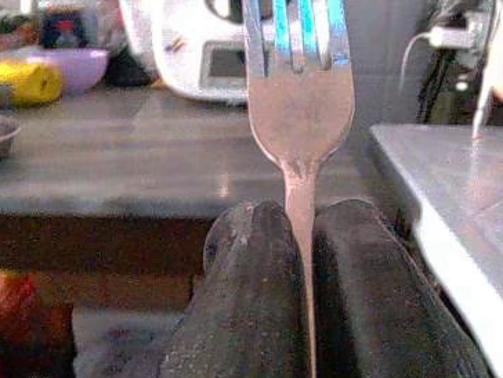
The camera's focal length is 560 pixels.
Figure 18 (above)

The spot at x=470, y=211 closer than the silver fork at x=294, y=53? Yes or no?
no

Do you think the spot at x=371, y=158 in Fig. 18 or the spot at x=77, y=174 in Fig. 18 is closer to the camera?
the spot at x=77, y=174 in Fig. 18

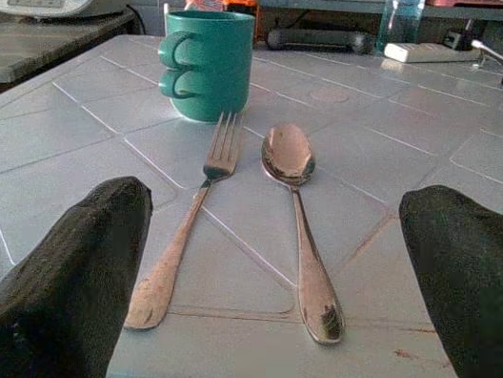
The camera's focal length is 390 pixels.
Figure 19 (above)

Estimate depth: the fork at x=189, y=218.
approx. 231 millimeters

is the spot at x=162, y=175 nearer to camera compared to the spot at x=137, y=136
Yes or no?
yes

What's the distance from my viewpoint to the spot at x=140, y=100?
approx. 410 millimeters

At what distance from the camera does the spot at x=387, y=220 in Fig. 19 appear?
approx. 247 millimeters

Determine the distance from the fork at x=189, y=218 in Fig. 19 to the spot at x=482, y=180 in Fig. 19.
approx. 228 millimeters

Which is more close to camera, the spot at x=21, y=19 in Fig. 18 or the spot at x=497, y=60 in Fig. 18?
the spot at x=497, y=60 in Fig. 18

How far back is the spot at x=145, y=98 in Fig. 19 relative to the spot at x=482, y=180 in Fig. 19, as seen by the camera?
approx. 112 millimeters

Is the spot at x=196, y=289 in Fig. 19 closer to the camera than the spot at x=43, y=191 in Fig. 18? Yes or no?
yes

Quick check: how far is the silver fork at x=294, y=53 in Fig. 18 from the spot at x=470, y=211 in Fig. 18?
approx. 407 millimeters

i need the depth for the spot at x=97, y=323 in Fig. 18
approx. 1093 millimeters

